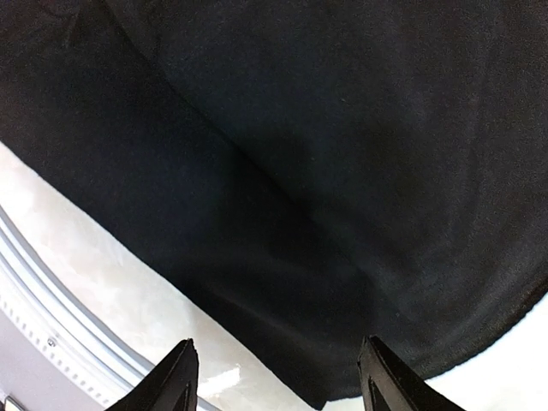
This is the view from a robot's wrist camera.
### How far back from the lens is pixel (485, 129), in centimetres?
The depth is 12.4 cm.

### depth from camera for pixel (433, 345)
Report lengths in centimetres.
16.3 cm, roughly.

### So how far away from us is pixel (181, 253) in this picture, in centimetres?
Pixel (181, 253) sits about 13.8 cm away.

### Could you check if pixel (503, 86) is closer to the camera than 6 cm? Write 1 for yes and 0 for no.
0

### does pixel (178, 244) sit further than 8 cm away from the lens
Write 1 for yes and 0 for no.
1

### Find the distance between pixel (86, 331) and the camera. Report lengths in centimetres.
The camera is 20.2 cm from pixel (86, 331).

